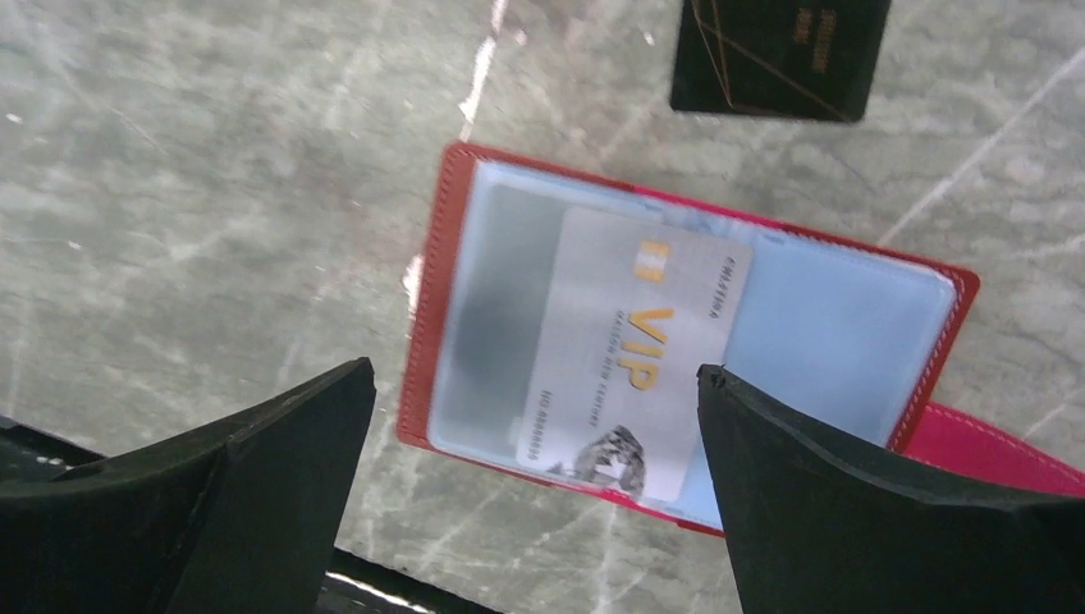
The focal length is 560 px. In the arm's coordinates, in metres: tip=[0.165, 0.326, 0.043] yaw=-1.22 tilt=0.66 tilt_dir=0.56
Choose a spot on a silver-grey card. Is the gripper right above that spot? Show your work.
Silver-grey card: pixel (641, 347)
Going straight down, the gripper lands at: (546, 347)
Offset right in the picture ≈ 0.029 m
Offset up in the picture ≈ 0.001 m
Picture right, in the arm's axes = (cos(yaw), sin(yaw)) = (cos(-1.22), sin(-1.22)) = (0.344, -0.939)
Picture up, in the arm's axes = (-sin(yaw), cos(yaw)) = (0.939, 0.344)
Move = offset right × picture right + offset up × picture up = 0.029 × (0.344, -0.939) + 0.001 × (0.939, 0.344) = (0.011, -0.027) m
Goal = tip + move = (0.165, 0.326) + (0.011, -0.027) = (0.176, 0.299) m
Distance to move = √(0.011² + (-0.027)²) = 0.029 m
Lined up (within 0.02 m)? 0.029 ≥ 0.02, so no
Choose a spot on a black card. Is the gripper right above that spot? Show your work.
Black card: pixel (782, 53)
Going straight down, the gripper lands at: (546, 347)
Offset right in the picture ≈ 0.064 m
Offset up in the picture ≈ 0.085 m
Picture right, in the arm's axes = (cos(yaw), sin(yaw)) = (cos(-1.22), sin(-1.22)) = (0.344, -0.939)
Picture up, in the arm's axes = (-sin(yaw), cos(yaw)) = (0.939, 0.344)
Move = offset right × picture right + offset up × picture up = 0.064 × (0.344, -0.939) + 0.085 × (0.939, 0.344) = (0.102, -0.031) m
Goal = tip + move = (0.165, 0.326) + (0.102, -0.031) = (0.267, 0.295) m
Distance to move = √(0.102² + (-0.031)²) = 0.107 m
Lined up (within 0.02 m)? 0.107 ≥ 0.02, so no
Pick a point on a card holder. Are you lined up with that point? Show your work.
Card holder: pixel (440, 294)
Going straight down, the gripper lands at: (546, 347)
Offset right in the picture ≈ -0.035 m
Offset up in the picture ≈ 0.015 m
Picture right, in the arm's axes = (cos(yaw), sin(yaw)) = (cos(-1.22), sin(-1.22)) = (0.344, -0.939)
Picture up, in the arm's axes = (-sin(yaw), cos(yaw)) = (0.939, 0.344)
Move = offset right × picture right + offset up × picture up = -0.035 × (0.344, -0.939) + 0.015 × (0.939, 0.344) = (0.002, 0.038) m
Goal = tip + move = (0.165, 0.326) + (0.002, 0.038) = (0.167, 0.364) m
Distance to move = √(0.002² + 0.038²) = 0.038 m
Lined up (within 0.02 m)? 0.038 ≥ 0.02, so no
